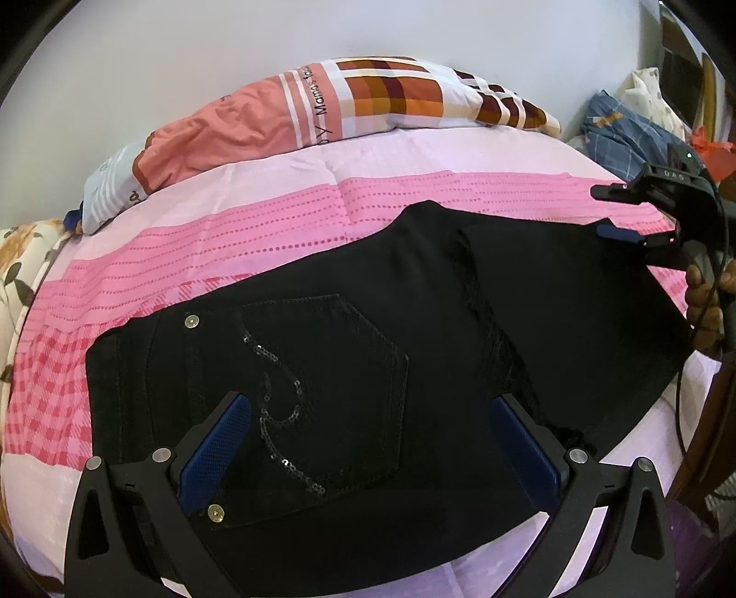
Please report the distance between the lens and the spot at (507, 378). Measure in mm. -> Somewhere near 155mm.
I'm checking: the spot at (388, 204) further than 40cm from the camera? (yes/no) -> No
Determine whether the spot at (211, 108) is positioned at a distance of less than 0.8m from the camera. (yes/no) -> Yes
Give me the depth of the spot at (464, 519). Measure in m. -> Somewhere near 0.106m.
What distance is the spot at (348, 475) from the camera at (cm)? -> Somewhere near 12.1cm.
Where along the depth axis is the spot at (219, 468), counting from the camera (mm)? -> 72mm, roughly.
